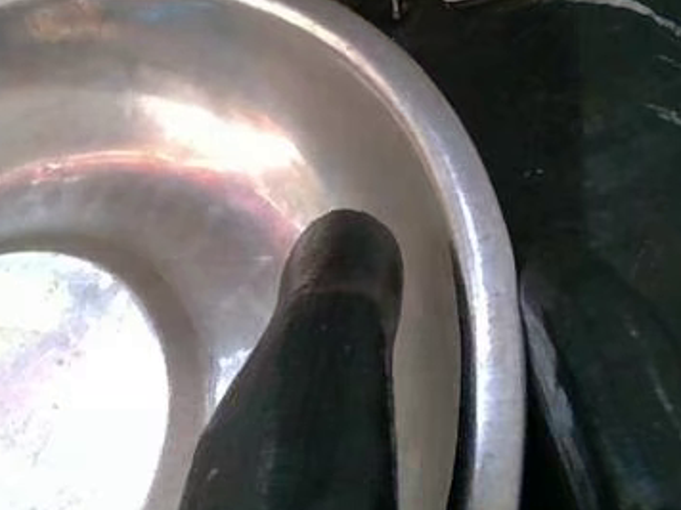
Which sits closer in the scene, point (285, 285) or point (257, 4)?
point (285, 285)

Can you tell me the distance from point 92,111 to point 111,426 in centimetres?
7.7

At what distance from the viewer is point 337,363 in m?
0.070

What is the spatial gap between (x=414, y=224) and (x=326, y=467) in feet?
0.186

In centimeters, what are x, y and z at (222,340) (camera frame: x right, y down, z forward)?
(-2.1, 1.5, 13.5)

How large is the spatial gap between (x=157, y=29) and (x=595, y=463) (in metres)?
0.127

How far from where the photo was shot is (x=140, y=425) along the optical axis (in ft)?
0.423

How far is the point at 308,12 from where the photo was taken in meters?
0.134

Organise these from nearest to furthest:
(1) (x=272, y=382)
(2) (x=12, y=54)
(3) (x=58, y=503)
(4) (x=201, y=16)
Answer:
(1) (x=272, y=382) < (3) (x=58, y=503) < (4) (x=201, y=16) < (2) (x=12, y=54)

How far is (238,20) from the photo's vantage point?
143mm

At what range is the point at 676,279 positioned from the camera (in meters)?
0.120

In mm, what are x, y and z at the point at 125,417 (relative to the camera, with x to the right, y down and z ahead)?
(-37, 28, 131)

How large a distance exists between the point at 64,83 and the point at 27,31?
0.046ft

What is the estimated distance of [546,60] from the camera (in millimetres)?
156

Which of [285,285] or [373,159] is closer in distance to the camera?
[285,285]

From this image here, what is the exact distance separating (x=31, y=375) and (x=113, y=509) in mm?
34

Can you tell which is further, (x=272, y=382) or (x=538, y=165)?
(x=538, y=165)

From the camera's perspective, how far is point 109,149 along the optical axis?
0.562 ft

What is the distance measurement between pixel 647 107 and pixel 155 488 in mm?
110

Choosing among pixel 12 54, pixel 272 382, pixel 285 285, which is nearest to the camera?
pixel 272 382

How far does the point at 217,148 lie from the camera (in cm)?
15.8

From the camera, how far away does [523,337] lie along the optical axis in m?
0.085

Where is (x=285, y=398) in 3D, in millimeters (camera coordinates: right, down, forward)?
(-5, 12, 66)
